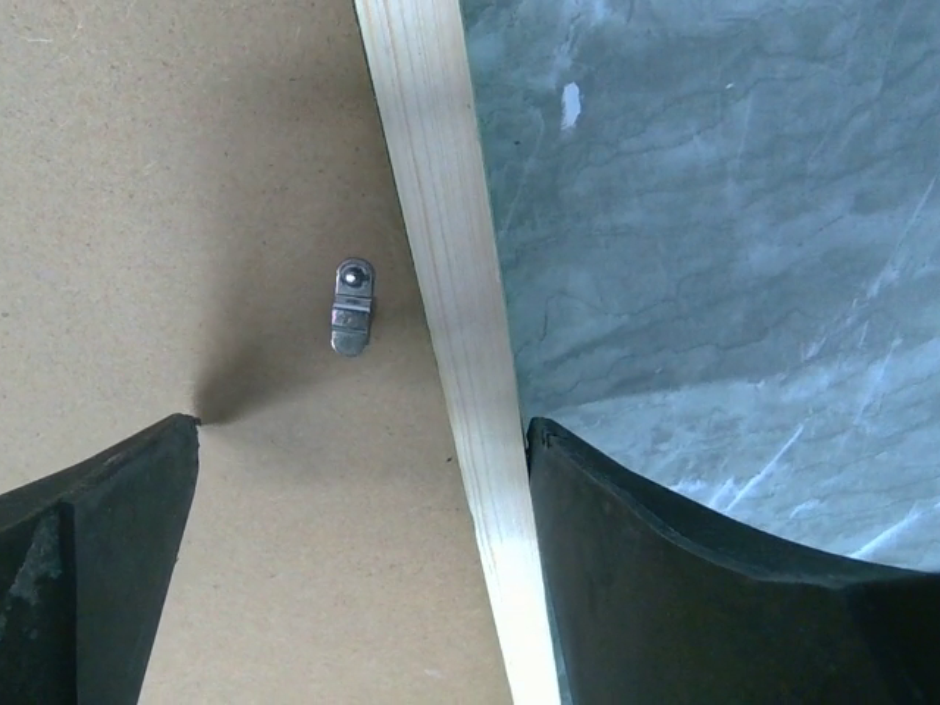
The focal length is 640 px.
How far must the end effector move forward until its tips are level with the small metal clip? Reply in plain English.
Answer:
The fingertips would draw level with the small metal clip after a forward move of 1.7 cm.
